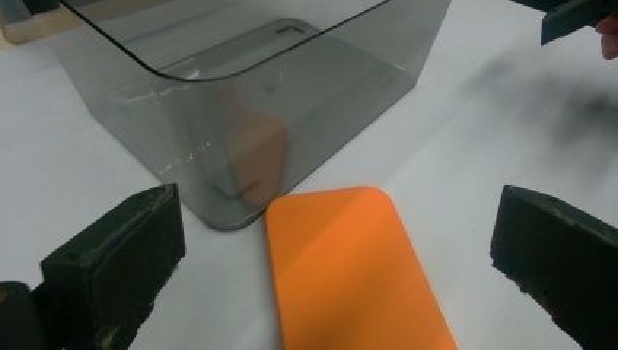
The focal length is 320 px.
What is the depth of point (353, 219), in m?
0.18
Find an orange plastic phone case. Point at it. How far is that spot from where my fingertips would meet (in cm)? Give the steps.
Where the fingertips would meet: at (336, 196), depth ≈ 11.4 cm
Orange plastic phone case: at (357, 304), depth ≈ 14.7 cm
Forward = object depth - fingertip depth = 14.7 - 11.4 = 3.3 cm
Right of the fingertips ≈ 1.3 cm
Down from the fingertips ≈ 5.3 cm
Distance = sqrt(forward^2 + right^2 + down^2) = sqrt(3.3^2 + 1.3^2 + 5.3^2) = 6.4 cm
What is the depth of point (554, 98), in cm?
28.8
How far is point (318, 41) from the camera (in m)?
0.14
